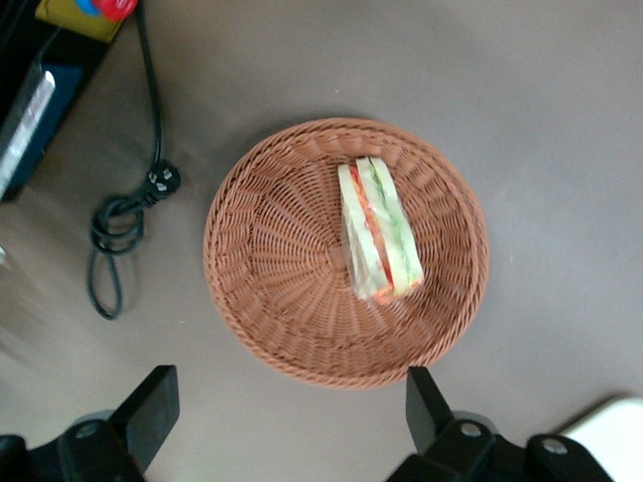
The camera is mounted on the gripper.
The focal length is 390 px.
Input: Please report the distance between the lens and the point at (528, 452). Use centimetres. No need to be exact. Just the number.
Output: 10
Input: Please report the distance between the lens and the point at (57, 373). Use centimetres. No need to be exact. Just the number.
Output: 55
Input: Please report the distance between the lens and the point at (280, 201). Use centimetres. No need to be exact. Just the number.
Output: 43
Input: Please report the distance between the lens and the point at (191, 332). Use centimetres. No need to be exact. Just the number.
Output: 51
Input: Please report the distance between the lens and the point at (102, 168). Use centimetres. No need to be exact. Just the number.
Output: 46
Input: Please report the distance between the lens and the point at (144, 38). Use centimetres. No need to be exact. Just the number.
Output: 41
